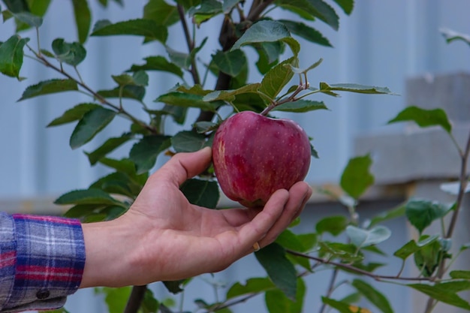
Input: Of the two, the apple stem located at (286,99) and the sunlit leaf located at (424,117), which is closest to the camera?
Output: the apple stem
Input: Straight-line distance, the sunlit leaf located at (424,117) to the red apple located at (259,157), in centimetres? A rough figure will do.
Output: 30 centimetres
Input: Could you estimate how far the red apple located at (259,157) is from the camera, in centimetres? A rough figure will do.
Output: 97 centimetres
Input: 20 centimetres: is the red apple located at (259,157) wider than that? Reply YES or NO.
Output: NO
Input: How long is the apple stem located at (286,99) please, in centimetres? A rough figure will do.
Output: 4 centimetres
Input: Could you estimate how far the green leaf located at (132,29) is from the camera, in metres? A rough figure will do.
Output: 1.12 metres
